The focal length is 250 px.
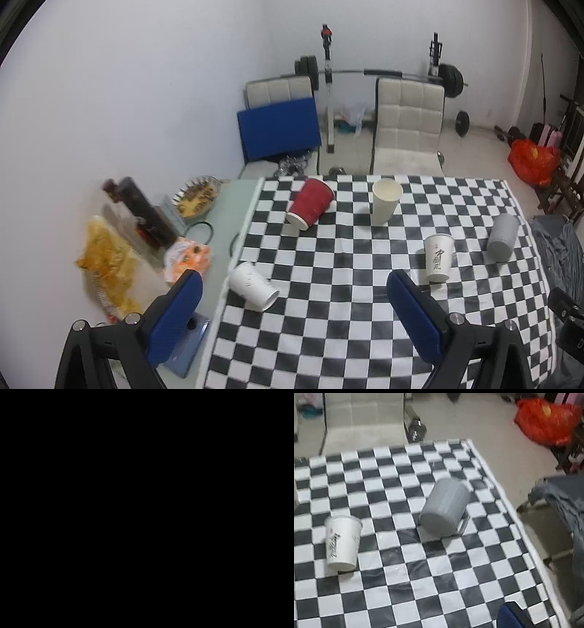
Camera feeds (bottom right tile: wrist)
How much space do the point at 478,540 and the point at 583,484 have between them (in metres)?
1.47

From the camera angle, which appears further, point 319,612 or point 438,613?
point 438,613

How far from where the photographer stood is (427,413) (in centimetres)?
221.8

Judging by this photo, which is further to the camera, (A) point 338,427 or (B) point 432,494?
(A) point 338,427

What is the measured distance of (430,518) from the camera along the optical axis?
0.50m

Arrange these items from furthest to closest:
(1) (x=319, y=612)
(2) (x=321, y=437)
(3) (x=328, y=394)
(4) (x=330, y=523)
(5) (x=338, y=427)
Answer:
(2) (x=321, y=437) → (5) (x=338, y=427) → (3) (x=328, y=394) → (4) (x=330, y=523) → (1) (x=319, y=612)

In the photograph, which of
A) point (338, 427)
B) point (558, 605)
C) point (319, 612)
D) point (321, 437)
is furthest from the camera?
point (321, 437)

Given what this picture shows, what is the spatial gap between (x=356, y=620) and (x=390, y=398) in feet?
3.58

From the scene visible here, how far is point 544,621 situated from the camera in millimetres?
473

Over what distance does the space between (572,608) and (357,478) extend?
4.582 feet

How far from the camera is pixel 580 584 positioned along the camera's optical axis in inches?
47.04

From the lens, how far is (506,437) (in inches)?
88.25

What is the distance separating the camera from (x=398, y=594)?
1.475 feet

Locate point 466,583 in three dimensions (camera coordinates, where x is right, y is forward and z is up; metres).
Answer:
(0.058, 0.492, -0.143)

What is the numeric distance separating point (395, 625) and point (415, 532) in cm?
20.3

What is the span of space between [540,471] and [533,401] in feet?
2.44

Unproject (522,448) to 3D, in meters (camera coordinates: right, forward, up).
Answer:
(0.769, 2.192, 0.567)

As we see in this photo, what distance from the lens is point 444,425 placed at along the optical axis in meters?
2.15

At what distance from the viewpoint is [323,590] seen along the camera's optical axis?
42.0 cm

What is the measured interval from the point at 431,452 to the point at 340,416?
2.331 ft

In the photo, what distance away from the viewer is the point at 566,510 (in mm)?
1375

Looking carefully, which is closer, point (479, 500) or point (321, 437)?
point (479, 500)

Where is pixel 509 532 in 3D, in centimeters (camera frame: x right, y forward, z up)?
(17.1, 59.6, -4.9)
